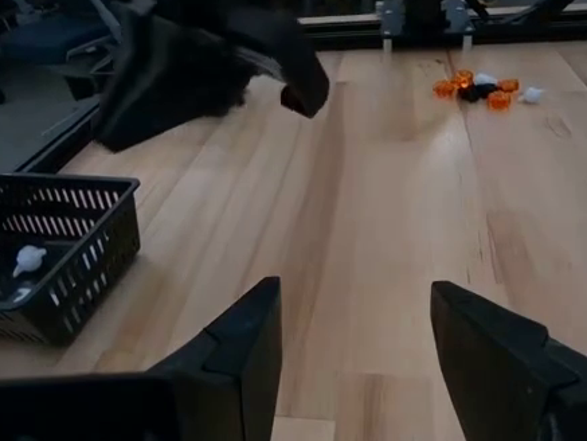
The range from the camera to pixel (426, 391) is 20.7 centimetres.
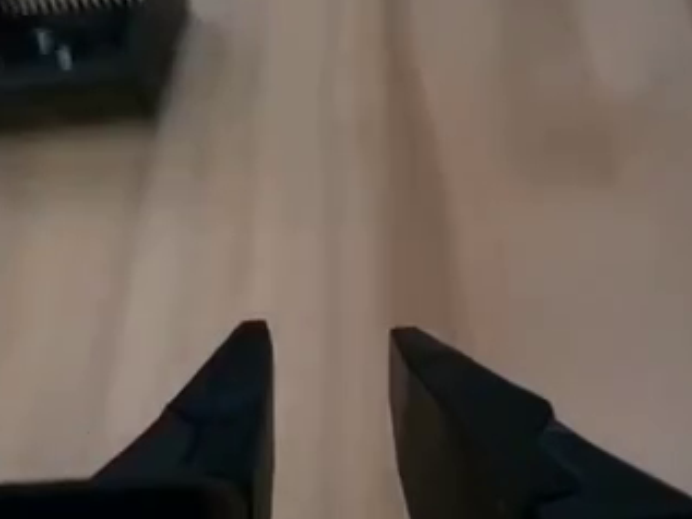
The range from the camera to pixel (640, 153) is 28.6 centimetres.
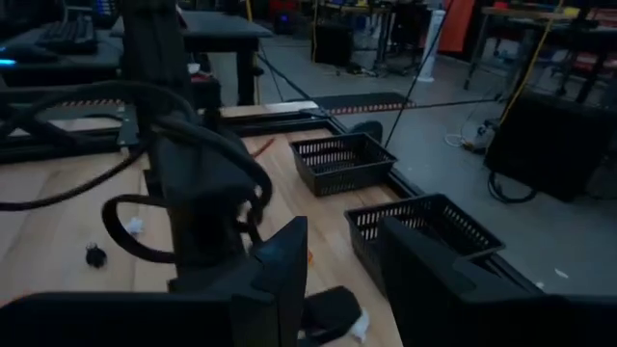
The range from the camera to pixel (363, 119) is 292.6 centimetres.
